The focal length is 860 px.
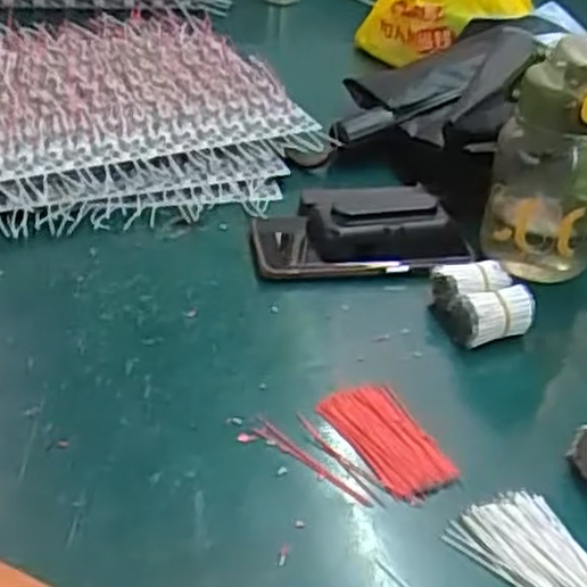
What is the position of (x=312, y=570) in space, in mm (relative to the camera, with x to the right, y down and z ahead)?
(9, 135, 423)

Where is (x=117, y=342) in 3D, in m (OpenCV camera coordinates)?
(-0.112, 0.032, 0.561)

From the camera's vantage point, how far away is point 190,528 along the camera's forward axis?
0.439m

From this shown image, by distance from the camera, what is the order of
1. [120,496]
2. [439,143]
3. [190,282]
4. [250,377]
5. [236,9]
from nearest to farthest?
[120,496], [250,377], [190,282], [439,143], [236,9]

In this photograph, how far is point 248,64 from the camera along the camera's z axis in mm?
830

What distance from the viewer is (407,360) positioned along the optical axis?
562 millimetres

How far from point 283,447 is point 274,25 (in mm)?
744

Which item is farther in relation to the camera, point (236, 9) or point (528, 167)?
point (236, 9)

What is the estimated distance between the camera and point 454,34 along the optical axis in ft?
2.817

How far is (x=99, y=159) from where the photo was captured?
0.684 m

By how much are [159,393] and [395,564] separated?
17.6 centimetres

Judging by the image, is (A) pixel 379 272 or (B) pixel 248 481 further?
(A) pixel 379 272

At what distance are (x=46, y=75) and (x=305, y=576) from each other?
53.1 centimetres

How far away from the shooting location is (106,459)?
0.472 meters

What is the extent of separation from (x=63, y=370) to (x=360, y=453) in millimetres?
188

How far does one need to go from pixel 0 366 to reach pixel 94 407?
0.067 m

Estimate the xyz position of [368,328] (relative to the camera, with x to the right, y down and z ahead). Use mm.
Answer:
(51, 24, 583)

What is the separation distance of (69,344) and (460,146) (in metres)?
0.336

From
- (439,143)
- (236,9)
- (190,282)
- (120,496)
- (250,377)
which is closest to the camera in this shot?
(120,496)

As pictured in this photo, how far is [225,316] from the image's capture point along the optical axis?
0.578 meters

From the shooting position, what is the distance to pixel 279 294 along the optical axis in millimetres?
608

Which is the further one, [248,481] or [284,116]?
[284,116]

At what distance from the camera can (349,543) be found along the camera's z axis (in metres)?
0.438
